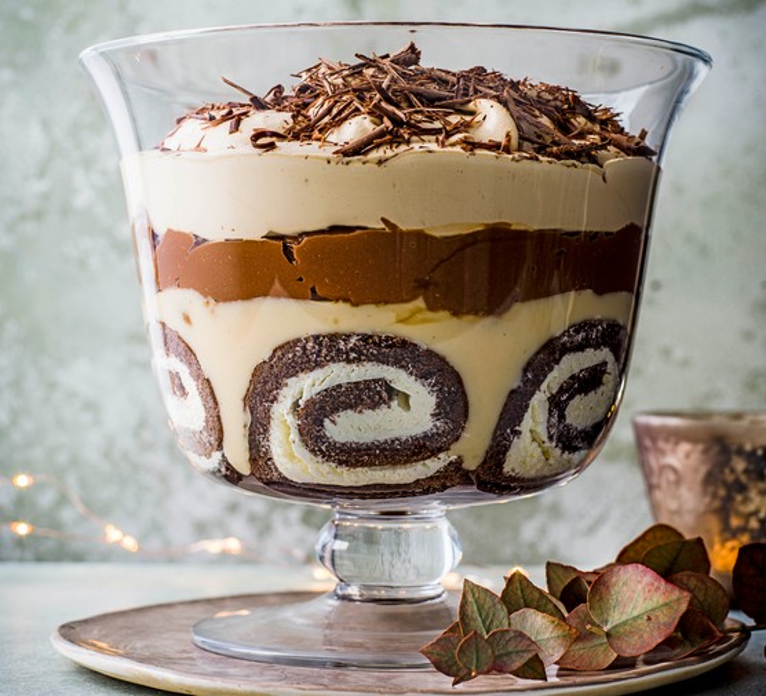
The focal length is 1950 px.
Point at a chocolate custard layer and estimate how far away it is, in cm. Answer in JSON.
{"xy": [404, 266], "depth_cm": 62.1}
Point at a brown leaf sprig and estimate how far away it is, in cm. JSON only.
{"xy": [598, 612], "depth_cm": 62.1}
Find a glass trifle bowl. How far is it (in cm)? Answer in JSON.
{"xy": [390, 283], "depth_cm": 62.2}
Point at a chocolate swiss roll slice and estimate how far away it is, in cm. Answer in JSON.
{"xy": [356, 416], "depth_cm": 63.3}
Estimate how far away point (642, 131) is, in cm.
69.0
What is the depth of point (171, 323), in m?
0.68
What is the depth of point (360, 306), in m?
0.62
